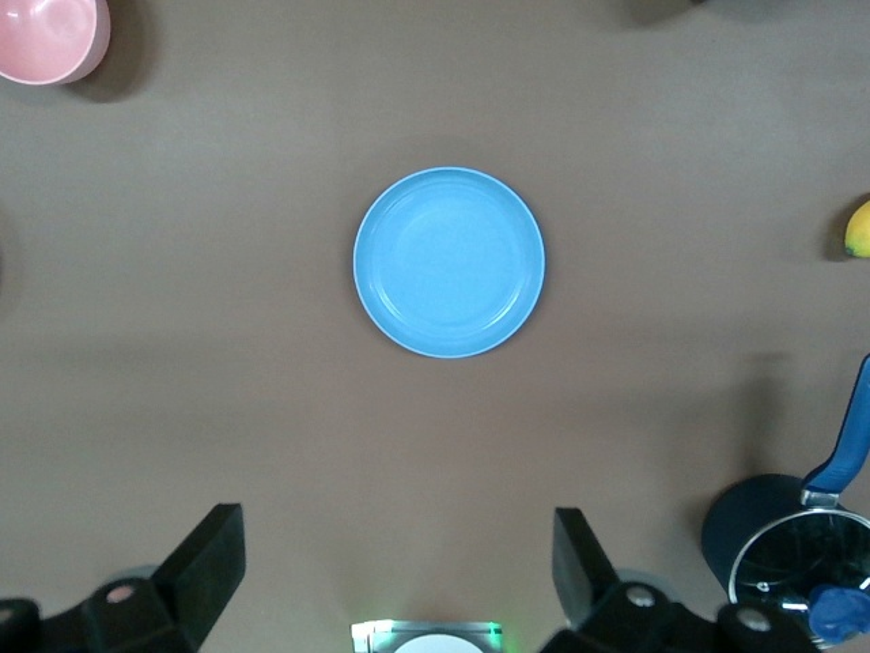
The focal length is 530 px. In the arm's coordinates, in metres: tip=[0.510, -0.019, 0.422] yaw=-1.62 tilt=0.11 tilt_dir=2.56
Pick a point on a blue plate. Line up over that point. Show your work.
Blue plate: pixel (449, 263)
Where the gripper would land: (445, 304)
Offset right in the picture: about 0.005 m
Offset up in the picture: about 0.044 m
Picture right, in the arm's axes = (cos(yaw), sin(yaw)) = (cos(-1.62), sin(-1.62)) = (-0.049, -0.999)
Picture up, in the arm's axes = (-sin(yaw), cos(yaw)) = (0.999, -0.049)
Move = offset right * picture right + offset up * picture up = 0.005 * (-0.049, -0.999) + 0.044 * (0.999, -0.049) = (0.044, -0.007) m
Goal = tip + move = (0.510, -0.019) + (0.044, -0.007) = (0.554, -0.026) m
Length of the move = sqrt(0.044^2 + (-0.007)^2) = 0.045 m
Lined up before moving (within 0.02 m)? 0.045 >= 0.02, so no
